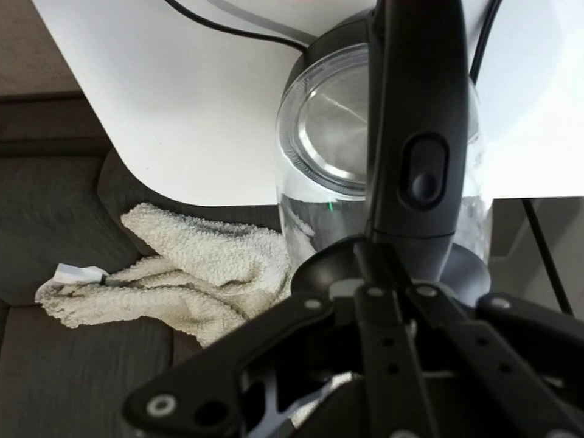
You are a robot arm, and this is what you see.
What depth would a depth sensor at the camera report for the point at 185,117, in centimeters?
43.2
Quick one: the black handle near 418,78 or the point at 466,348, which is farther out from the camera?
black handle near 418,78
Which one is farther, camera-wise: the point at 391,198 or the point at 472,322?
point at 391,198
